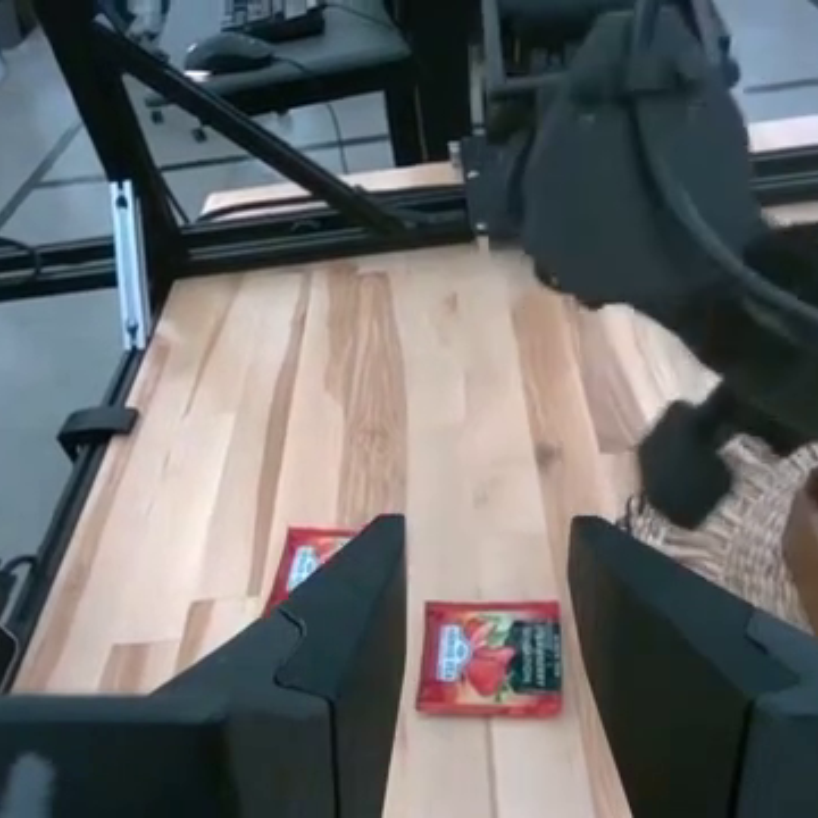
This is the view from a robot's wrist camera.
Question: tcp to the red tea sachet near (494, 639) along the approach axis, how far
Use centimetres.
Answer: Around 23.7 cm.

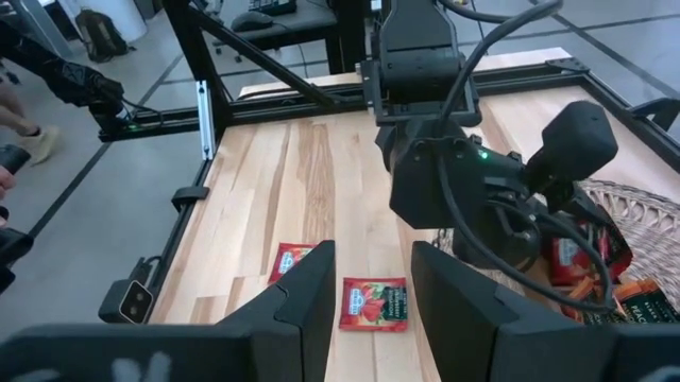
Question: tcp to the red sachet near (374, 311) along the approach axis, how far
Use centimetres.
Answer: Around 22.0 cm.

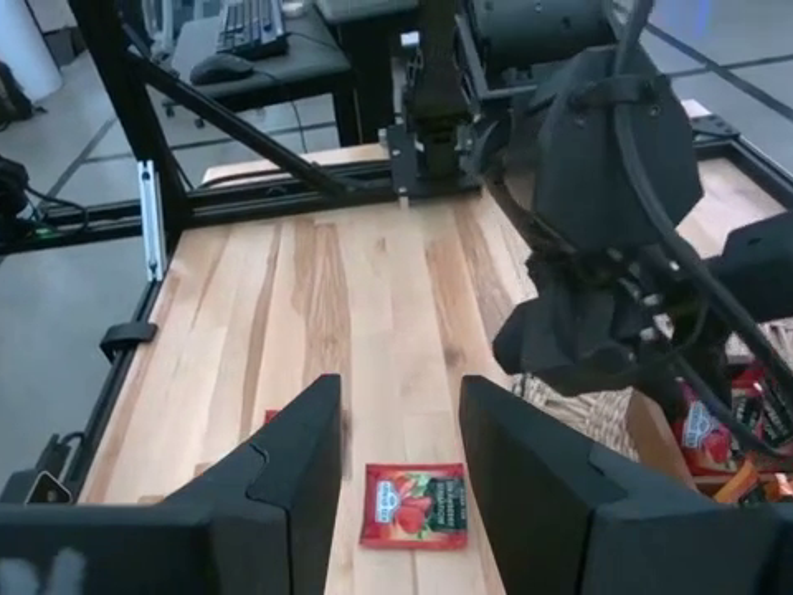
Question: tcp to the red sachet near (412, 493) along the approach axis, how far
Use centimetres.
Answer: Around 22.7 cm.

